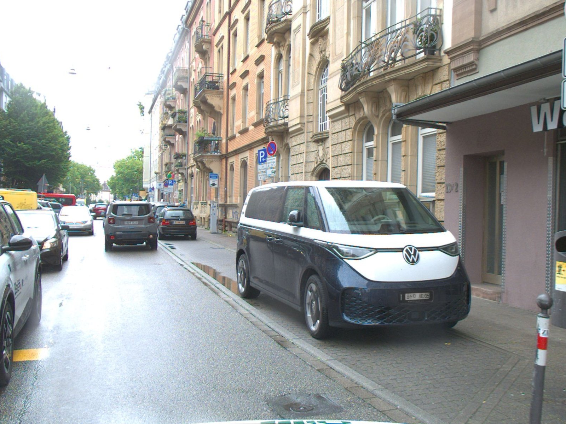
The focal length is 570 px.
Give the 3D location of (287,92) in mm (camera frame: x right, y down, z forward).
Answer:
(169, -4297, 21459)

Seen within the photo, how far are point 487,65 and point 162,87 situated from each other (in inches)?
2483

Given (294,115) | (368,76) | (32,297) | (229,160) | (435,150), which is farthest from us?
(229,160)

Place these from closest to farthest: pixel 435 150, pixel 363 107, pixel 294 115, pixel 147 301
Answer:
pixel 147 301
pixel 435 150
pixel 363 107
pixel 294 115

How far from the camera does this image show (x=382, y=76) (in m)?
12.5

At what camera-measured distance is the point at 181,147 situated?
2085 inches

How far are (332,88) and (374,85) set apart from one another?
3.41 metres

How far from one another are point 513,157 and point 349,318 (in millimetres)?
4430

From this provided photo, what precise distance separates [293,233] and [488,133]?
13.6 ft

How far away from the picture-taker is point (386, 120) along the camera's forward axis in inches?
543

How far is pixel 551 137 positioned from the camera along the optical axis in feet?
27.2

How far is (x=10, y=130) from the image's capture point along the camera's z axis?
62.0m

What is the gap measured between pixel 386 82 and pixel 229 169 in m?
19.1

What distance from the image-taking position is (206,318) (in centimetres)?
802

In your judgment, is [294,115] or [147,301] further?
[294,115]

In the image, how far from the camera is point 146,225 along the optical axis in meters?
19.2

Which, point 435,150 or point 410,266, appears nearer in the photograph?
point 410,266

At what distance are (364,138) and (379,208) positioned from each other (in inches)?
265

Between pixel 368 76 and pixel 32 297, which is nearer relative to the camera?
pixel 32 297

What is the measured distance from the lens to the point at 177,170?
50.0 m

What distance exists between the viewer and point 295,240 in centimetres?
753

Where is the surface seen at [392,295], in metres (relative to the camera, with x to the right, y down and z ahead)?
(1.21, 0.89, 6.36)

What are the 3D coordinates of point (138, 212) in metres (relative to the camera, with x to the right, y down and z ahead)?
(-4.84, 0.03, 19.12)
